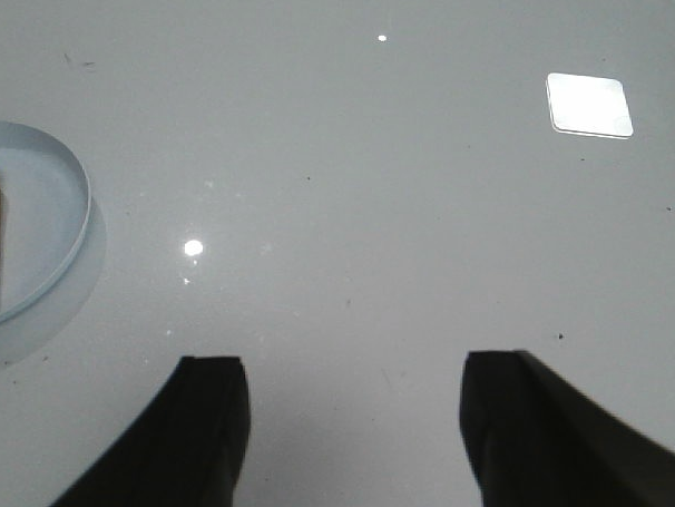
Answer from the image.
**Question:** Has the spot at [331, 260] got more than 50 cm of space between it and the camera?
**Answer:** Nope

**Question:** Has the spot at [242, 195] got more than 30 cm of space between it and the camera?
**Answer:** Yep

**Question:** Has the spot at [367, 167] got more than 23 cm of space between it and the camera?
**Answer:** Yep

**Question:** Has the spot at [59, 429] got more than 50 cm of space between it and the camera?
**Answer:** Nope

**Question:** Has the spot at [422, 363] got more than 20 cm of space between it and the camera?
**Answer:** Yep

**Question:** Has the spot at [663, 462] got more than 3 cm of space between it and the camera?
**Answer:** Yep

